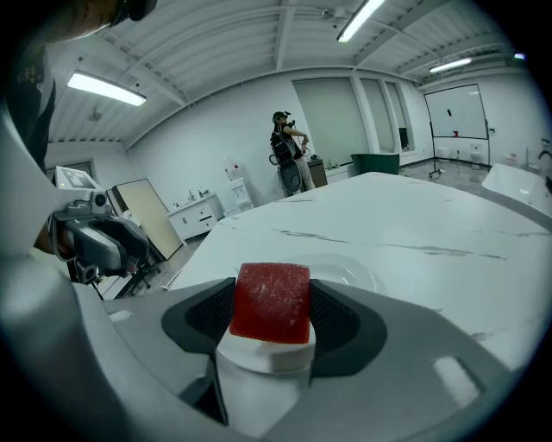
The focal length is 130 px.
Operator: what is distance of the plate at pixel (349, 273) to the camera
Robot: 13.1 cm
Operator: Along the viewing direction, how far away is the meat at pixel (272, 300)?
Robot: 8.8 cm
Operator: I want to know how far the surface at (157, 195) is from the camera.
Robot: 258.5 cm
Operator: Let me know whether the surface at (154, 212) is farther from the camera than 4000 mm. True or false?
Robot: False
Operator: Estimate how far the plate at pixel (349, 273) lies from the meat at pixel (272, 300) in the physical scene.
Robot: 9.8 cm
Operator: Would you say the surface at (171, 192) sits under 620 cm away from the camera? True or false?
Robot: True
